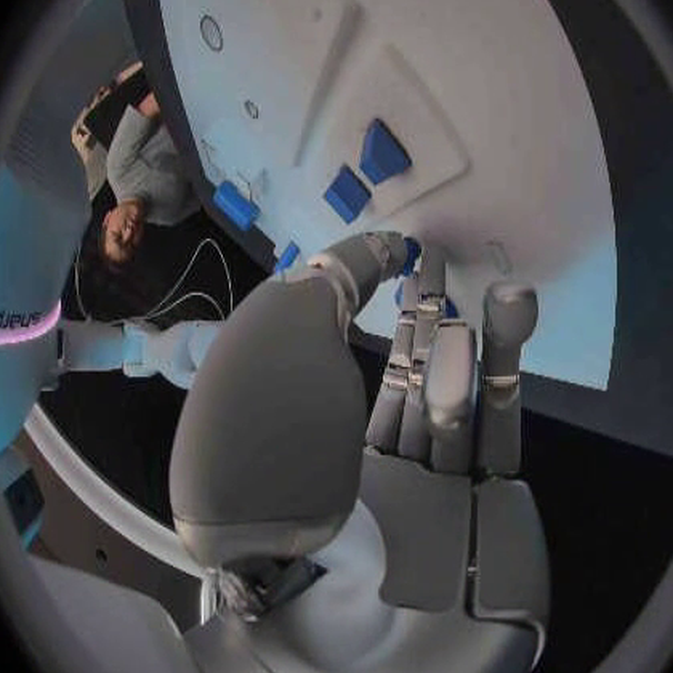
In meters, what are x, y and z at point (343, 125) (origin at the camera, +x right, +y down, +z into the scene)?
(0.002, -0.083, 0.087)

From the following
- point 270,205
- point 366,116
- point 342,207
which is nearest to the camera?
point 366,116

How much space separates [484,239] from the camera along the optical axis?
9.3 centimetres

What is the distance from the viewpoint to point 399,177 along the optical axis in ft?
0.30

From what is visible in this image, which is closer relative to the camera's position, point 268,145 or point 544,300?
point 544,300

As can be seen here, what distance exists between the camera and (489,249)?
0.09 m

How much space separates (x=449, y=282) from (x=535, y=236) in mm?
72

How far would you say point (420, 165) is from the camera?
0.08m

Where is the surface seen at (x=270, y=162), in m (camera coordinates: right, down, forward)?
(-0.061, -0.121, 0.162)

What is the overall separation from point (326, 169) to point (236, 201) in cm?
18.2

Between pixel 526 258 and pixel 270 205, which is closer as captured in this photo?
pixel 526 258

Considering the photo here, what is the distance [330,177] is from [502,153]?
10.3 cm

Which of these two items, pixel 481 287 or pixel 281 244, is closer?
pixel 481 287

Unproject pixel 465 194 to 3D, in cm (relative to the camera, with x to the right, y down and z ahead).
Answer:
(6.1, -5.4, 8.3)

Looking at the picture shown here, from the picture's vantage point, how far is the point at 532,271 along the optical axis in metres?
0.08

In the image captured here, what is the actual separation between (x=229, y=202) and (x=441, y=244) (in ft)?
0.84

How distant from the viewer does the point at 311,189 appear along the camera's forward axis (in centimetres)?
15.7

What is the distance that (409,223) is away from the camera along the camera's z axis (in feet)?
0.41

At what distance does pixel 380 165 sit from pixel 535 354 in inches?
6.23

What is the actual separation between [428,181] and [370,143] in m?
0.03

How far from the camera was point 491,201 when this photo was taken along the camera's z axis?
75 millimetres

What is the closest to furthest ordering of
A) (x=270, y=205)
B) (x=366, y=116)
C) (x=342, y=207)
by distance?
(x=366, y=116) → (x=342, y=207) → (x=270, y=205)

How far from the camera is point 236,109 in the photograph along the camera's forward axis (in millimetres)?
116
